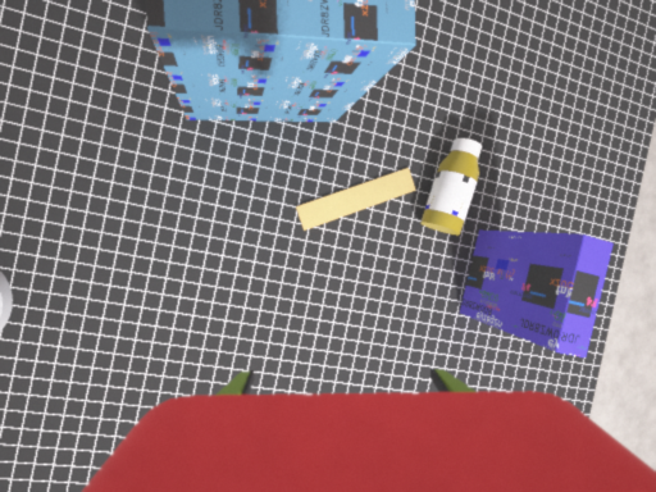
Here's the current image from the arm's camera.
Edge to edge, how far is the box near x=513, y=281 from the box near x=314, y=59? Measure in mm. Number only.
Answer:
210
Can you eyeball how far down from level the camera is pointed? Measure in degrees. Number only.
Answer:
76
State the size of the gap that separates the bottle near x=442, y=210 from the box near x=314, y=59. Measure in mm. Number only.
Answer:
122
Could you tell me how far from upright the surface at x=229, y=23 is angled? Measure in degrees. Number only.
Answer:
90
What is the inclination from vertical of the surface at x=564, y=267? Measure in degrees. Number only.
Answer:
0
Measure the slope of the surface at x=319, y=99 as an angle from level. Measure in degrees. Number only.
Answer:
90
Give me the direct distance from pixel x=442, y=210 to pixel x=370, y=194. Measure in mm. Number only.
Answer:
77
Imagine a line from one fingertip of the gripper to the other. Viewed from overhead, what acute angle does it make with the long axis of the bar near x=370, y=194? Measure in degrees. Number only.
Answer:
19
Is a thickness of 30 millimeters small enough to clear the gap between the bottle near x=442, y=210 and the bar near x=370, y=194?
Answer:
no
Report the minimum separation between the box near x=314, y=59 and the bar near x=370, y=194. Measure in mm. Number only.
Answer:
71
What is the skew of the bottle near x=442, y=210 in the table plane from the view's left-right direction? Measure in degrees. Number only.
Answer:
71
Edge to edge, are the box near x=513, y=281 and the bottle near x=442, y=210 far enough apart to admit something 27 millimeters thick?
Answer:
yes
